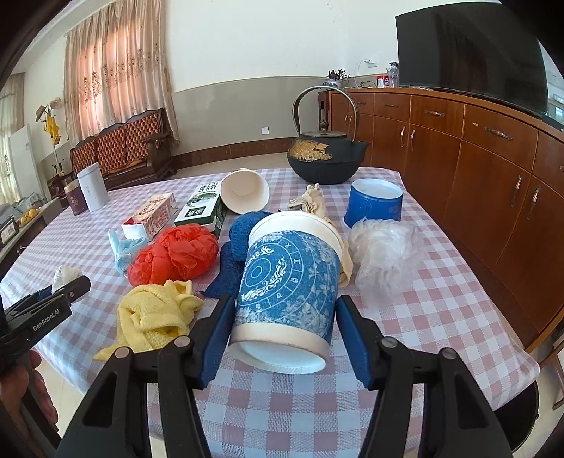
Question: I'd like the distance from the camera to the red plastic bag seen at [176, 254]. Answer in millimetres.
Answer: Close to 189 mm.

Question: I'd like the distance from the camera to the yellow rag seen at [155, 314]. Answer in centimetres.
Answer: The yellow rag seen at [155, 314] sits about 12.3 cm away.

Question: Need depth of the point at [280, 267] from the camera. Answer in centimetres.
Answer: The depth is 11.2 cm.

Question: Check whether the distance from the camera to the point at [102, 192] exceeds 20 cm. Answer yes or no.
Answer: Yes.

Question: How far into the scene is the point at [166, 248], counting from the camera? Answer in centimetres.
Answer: Approximately 19.2 cm.

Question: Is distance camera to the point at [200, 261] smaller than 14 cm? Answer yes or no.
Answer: No.

